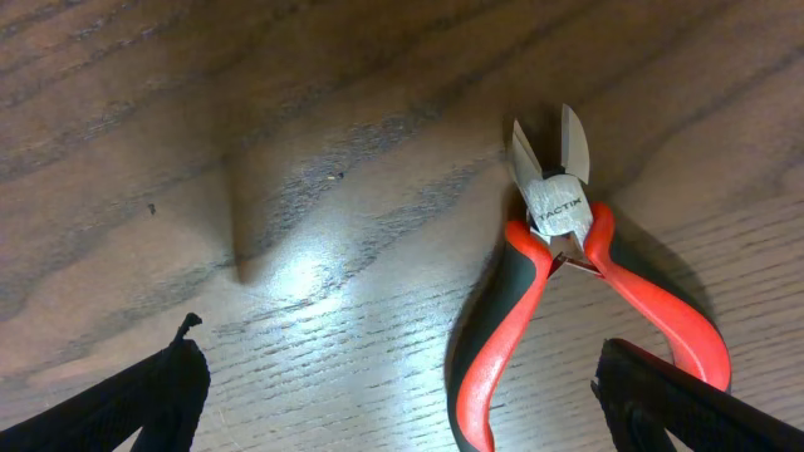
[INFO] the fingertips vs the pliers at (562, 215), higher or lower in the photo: lower
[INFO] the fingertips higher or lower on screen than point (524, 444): higher
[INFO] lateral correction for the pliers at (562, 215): right
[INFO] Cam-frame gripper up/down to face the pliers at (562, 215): up
